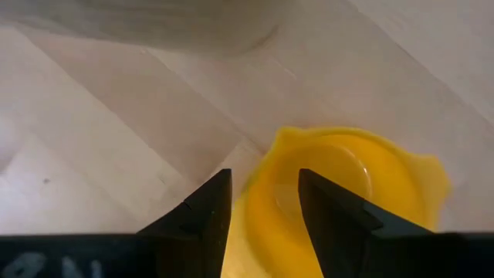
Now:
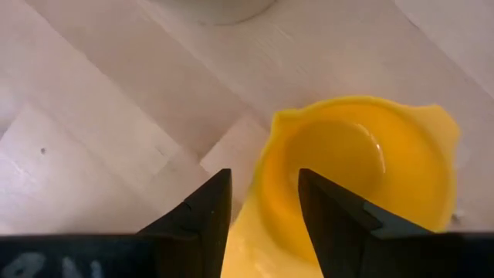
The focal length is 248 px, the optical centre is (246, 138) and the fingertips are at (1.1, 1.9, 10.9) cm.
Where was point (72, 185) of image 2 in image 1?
[75, 213]
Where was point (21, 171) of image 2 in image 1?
[25, 201]
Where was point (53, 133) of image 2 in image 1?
[54, 164]
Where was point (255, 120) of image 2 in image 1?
[253, 147]
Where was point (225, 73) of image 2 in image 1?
[223, 104]
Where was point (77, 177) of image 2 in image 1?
[80, 205]
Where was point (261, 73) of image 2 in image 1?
[258, 103]
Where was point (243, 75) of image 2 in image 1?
[241, 105]
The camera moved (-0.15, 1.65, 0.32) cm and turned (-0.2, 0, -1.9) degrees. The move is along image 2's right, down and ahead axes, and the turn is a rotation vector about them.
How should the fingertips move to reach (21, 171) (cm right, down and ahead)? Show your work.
Same point in image 1: (25, 201)
Lens distortion: small
With the camera's turn undone = (25, 201) rotated by (0.2, 0, 1.9) degrees = (23, 193)
Shift in y = 193 - 171 = 22 px
Pixels from centre = 193 - 138 = 55 px
Depth = (focal length * move down - pixels from centre * move ahead) / shift = (248 * 1.65 - 55 * 0.32) / 22 = (409.2 - 17.6) / 22 = 391.6 / 22 = 17.8 cm
Right of the camera: about -16.4 cm
Down from the camera: about 2.4 cm
From the fingertips = (right, down, depth) - fingertips = (-16.4, 2.4, 17.8) - (1.1, 1.9, 10.9) = (-17.5, 0.5, 6.9) cm
Between the fingers? no
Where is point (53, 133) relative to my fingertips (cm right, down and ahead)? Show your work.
Same point in image 1: (54, 164)
Lens distortion: small
With the camera's turn undone = (54, 164) rotated by (0.2, 0, 1.9) degrees = (53, 157)
Shift in y = 157 - 133 = 24 px
Pixels from centre = 157 - 138 = 19 px
Depth = (focal length * move down - pixels from centre * move ahead) / shift = (248 * 1.65 - 19 * 0.32) / 24 = (409.2 - 6.08) / 24 = 403.12 / 24 = 16.8 cm
Right of the camera = (x - centre x) * depth / focal length = (53 - 246) * 16.8 / 248 = -13.1 cm
Down from the camera = (y - centre y) * depth / focal length = (133 - 138) * 16.8 / 248 = -0.3 cm
From the fingertips = (right, down, depth) - fingertips = (-13.1, -0.3, 16.8) - (1.1, 1.9, 10.9) = (-14.2, -2.2, 5.9) cm
Between the fingers? no
